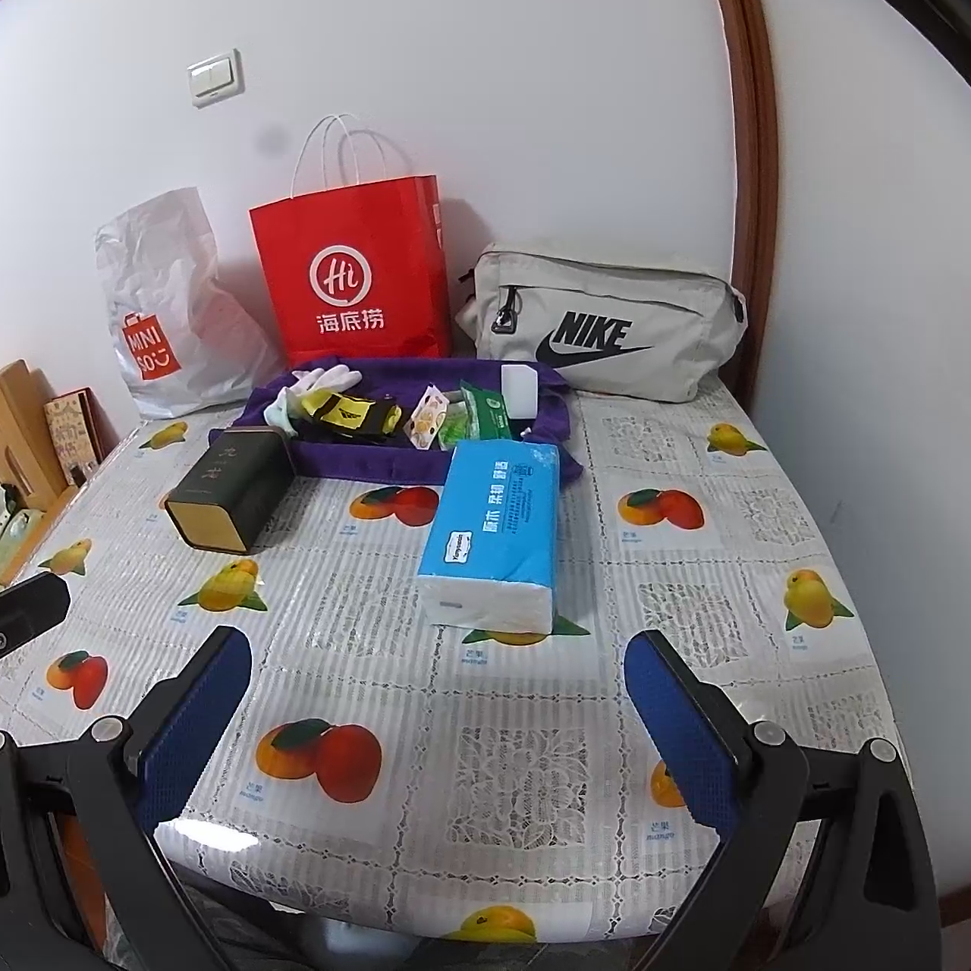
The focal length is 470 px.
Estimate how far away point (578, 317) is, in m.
0.519
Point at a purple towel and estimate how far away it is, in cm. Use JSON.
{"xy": [400, 380], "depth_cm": 61.2}
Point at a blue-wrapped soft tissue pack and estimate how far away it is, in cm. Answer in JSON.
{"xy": [485, 572], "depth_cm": 29.0}
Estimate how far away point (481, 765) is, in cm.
24.5
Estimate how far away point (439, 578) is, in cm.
29.5
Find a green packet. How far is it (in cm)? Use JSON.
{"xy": [485, 407], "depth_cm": 48.9}
